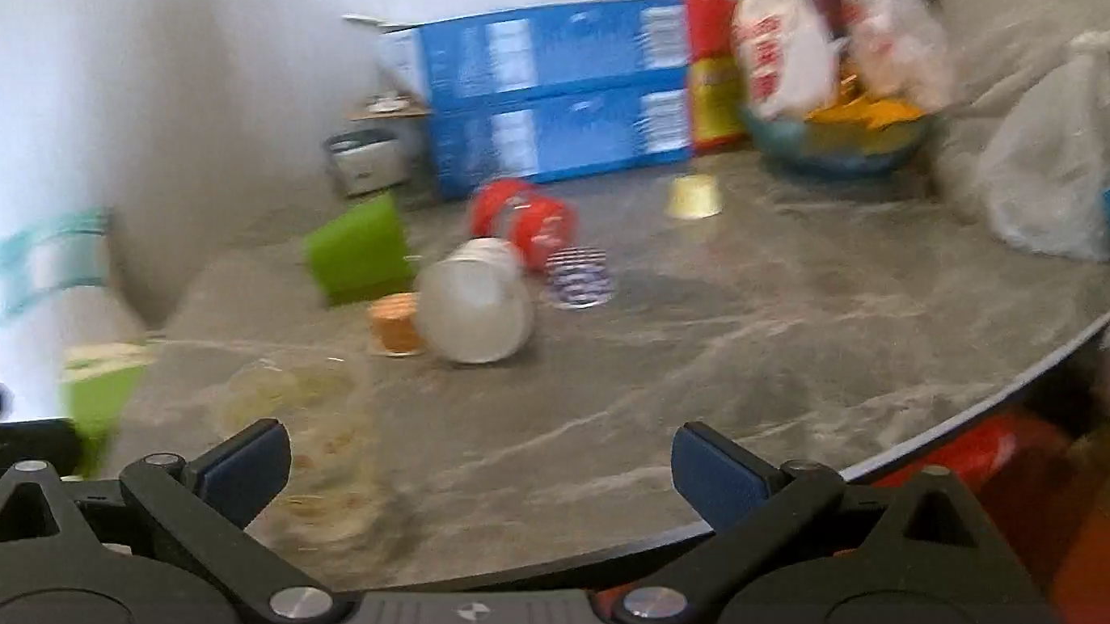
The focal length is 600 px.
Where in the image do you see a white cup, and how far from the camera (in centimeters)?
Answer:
column 478, row 306, 36.8 centimeters
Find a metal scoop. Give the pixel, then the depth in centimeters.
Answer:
No metal scoop in view, so I can't say.
